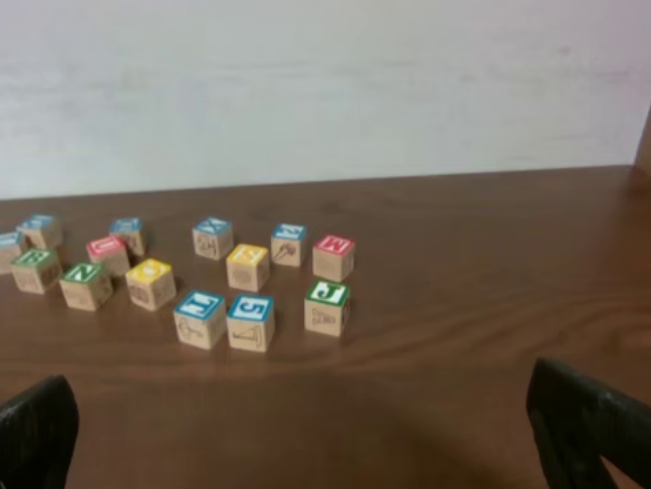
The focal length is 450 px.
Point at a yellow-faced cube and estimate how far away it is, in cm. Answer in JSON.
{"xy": [149, 277], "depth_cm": 37.9}
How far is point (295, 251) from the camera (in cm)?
43.2
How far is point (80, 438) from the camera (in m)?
0.280
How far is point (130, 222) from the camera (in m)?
0.464
